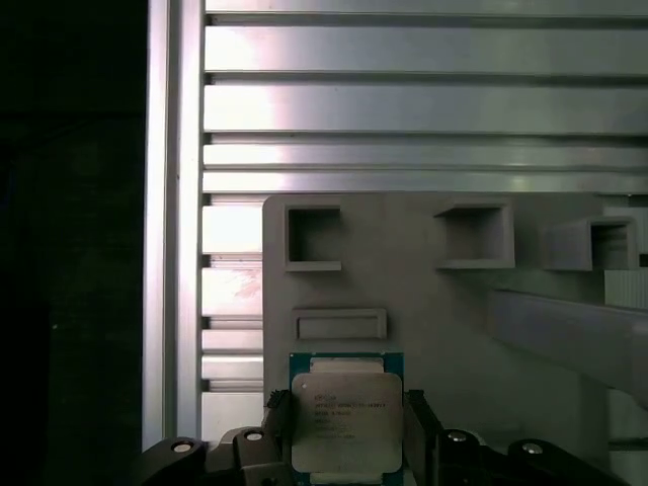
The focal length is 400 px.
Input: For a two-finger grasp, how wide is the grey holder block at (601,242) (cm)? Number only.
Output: 2.8
